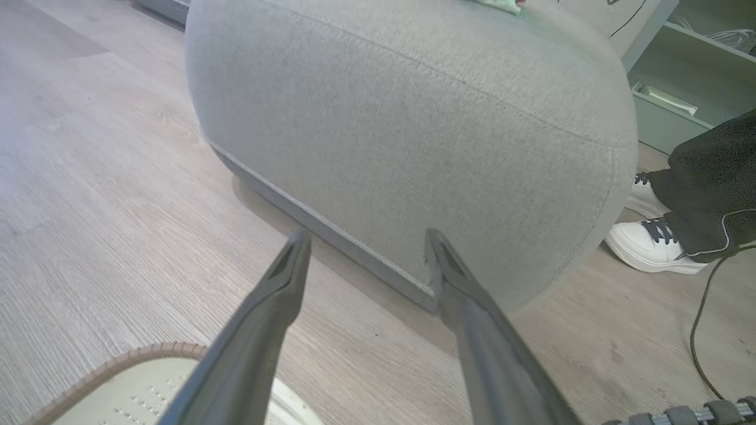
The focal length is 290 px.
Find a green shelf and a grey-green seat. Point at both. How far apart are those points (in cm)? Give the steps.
Green shelf: pixel (678, 89), depth: about 115.8 cm
Grey-green seat: pixel (413, 118), depth: about 24.9 cm
Offset across the image: about 133.8 cm
Depth offset = 115.8 - 24.9 = 90.9 cm
Distance = sqrt(offset across the image^2 + depth offset^2) = sqrt(133.8^2 + 90.9^2) = 161.8 cm
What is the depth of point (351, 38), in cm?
25.9
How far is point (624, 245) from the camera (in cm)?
61.5
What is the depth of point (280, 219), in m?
0.523
